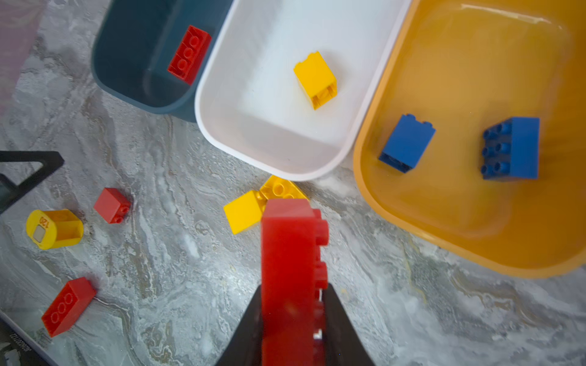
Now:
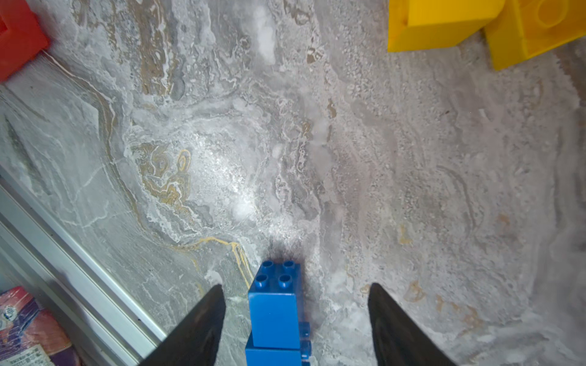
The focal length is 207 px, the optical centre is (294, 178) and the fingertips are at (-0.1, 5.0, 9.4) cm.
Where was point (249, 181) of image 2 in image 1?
[205, 328]
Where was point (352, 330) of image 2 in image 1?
out of view
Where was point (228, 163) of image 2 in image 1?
[191, 321]
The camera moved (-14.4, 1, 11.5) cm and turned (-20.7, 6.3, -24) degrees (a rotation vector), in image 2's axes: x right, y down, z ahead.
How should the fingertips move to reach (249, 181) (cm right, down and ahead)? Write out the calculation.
Same point in image 1: (205, 328)
Lens distortion: small
Corrected for the turn = (205, 328) rotated by (20.7, -6.3, 24) degrees = (156, 195)
Disparity in x = 156 − 249 = -93 px
Pixels from centre = 156 − 294 = -138 px
Depth = (focal length × move right − pixels from centre × move ahead) ÷ disparity = (207 × (-14.4) − (-138) × 11.5) ÷ (-93) = (-2980.8 − (-1587)) ÷ (-93) = -1393.8 ÷ (-93) = 15.0 cm
Right of the camera = (x − centre x) × depth ÷ focal length = (249 − 294) × 15.0 ÷ 207 = -3.3 cm
Down from the camera = (y − centre y) × depth ÷ focal length = (181 − 178) × 15.0 ÷ 207 = 0.2 cm
From the fingertips = (right, down, depth) − fingertips = (-3.3, 0.2, 15.0) − (-0.1, 5.0, 9.4) = (-3.2, -4.8, 5.6) cm
Between the fingers? no
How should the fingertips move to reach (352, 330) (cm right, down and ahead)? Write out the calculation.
Same point in image 1: out of view, so can't triangulate
Depth by eye ≈ 16.3 cm
Right of the camera ≈ 4.5 cm
Down from the camera ≈ 11.3 cm
From the fingertips = (right, down, depth) − fingertips = (4.5, 11.3, 16.3) − (-0.1, 5.0, 9.4) = (4.6, 6.3, 6.9) cm
Between the fingers? no
